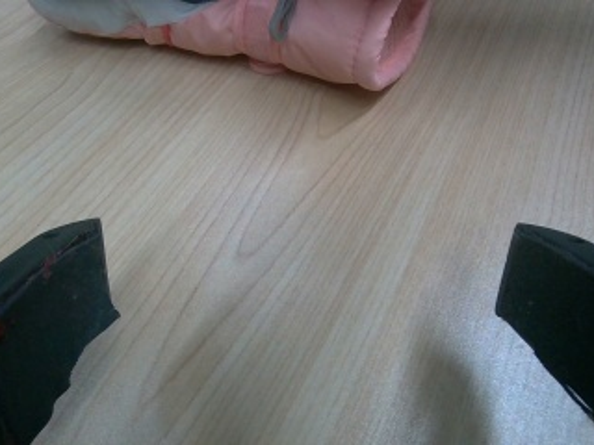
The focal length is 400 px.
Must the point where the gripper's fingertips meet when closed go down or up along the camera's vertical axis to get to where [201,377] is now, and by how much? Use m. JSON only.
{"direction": "down", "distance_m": 0.034}

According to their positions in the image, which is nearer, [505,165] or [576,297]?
[576,297]

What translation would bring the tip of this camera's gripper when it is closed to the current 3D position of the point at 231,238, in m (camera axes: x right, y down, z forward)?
(-0.022, -0.002, 0.018)

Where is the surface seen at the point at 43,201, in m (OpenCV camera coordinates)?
(-0.095, -0.008, 0.144)

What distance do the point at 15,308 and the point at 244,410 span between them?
0.208 feet

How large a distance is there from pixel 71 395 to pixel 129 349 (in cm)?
1.9

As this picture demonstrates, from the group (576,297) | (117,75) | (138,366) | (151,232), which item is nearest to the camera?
(576,297)

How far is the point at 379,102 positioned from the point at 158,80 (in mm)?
100

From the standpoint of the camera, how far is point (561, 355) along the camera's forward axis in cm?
7.8

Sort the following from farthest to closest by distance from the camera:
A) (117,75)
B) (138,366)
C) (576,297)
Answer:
1. (117,75)
2. (138,366)
3. (576,297)

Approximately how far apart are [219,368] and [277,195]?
61 millimetres

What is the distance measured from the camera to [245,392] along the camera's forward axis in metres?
0.105

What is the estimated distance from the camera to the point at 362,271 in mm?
124

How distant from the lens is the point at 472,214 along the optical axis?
0.135 meters

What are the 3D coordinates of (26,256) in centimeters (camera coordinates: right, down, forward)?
(-4.8, 0.6, 6.8)

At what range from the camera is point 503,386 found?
0.345 feet

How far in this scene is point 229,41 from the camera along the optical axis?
0.173 m

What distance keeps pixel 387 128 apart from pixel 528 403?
100 millimetres

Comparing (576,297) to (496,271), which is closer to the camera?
(576,297)

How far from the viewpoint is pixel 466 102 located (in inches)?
6.51

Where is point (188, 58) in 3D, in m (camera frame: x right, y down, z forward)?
(-0.053, -0.080, 0.192)

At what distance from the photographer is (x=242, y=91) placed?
0.175 metres

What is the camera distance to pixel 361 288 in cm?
12.1

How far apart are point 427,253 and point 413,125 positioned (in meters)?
0.057

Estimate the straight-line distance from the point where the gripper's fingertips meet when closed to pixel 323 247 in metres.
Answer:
0.017

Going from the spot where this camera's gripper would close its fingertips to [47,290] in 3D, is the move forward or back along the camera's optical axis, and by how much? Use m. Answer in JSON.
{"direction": "back", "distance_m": 0.048}
